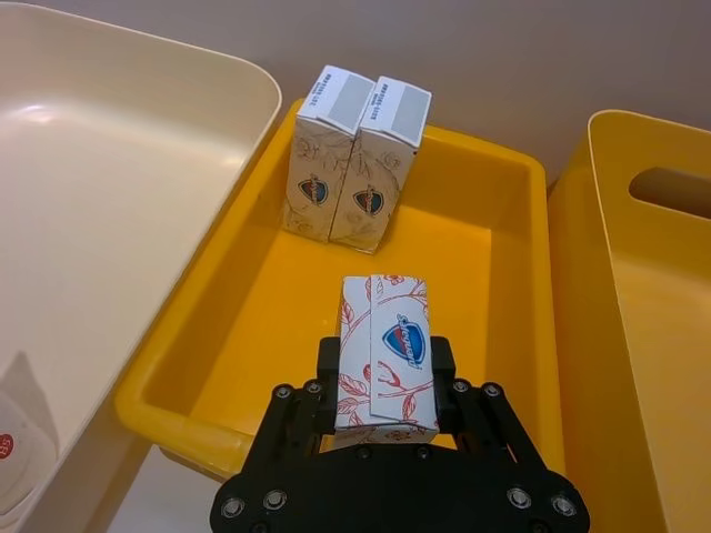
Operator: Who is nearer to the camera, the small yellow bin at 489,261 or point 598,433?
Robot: point 598,433
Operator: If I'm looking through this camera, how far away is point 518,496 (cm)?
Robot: 10.9
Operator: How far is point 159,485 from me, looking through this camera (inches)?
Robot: 8.3
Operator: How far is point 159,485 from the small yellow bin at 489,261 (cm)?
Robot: 25.5
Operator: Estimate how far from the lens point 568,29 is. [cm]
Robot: 25.1
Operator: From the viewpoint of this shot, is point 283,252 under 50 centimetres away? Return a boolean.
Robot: true
